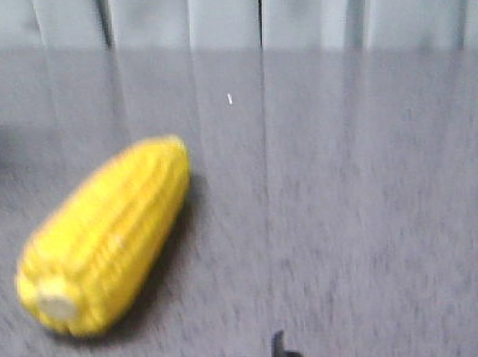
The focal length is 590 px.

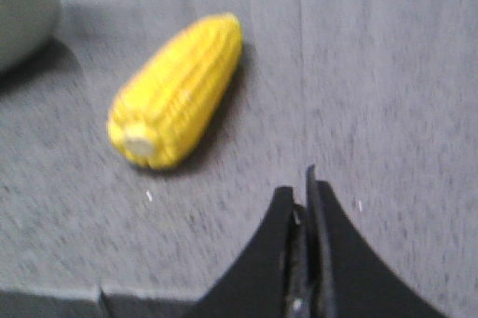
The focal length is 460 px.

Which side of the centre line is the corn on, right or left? Left.
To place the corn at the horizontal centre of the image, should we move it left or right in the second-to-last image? Right.
